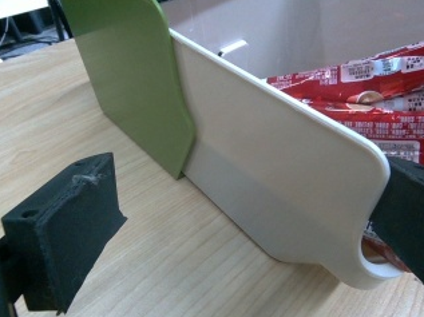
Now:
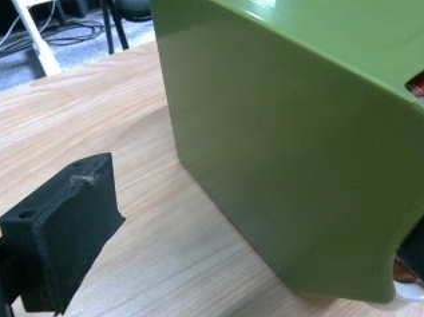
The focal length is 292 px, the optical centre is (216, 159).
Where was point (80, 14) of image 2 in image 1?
[36, 30]
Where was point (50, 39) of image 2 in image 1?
[6, 56]
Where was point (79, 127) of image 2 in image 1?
[22, 98]
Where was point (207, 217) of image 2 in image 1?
[122, 145]
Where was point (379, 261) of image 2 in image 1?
[179, 105]
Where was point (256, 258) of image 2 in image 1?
[155, 166]
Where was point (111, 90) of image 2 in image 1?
[50, 70]
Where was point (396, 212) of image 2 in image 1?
[167, 63]
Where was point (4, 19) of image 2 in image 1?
out of view
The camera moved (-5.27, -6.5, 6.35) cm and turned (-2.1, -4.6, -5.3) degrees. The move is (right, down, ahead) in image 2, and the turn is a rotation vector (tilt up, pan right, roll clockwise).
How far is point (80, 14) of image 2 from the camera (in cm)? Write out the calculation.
Same point in image 1: (36, 30)
Lens distortion: small
Corrected for the turn = (36, 30) rotated by (2.1, 4.6, 5.3) degrees = (77, 8)
Shift in y = 8 - 14 = -6 px, too small to triangulate
Depth ≈ 167.2 cm
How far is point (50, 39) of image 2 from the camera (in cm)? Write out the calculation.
Same point in image 1: (6, 56)
Lens distortion: small
Corrected for the turn = (6, 56) rotated by (2.1, 4.6, 5.3) degrees = (47, 32)
Shift in y = 32 - 39 = -7 px, too small to triangulate
Depth ≈ 160.1 cm
